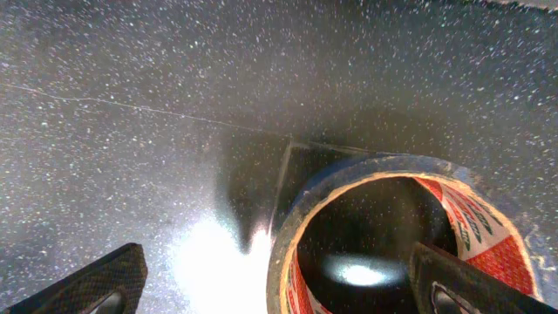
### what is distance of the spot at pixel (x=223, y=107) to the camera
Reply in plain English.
Estimated at 15.1 cm.

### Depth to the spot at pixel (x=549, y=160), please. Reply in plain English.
Roughly 12.8 cm.

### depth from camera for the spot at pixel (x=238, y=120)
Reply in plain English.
I'd say 15.0 cm.

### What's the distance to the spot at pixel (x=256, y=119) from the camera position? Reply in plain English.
About 14.8 cm.

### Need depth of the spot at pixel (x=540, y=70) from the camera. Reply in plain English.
The depth is 12.8 cm.

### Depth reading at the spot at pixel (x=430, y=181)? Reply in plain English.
12.6 cm.

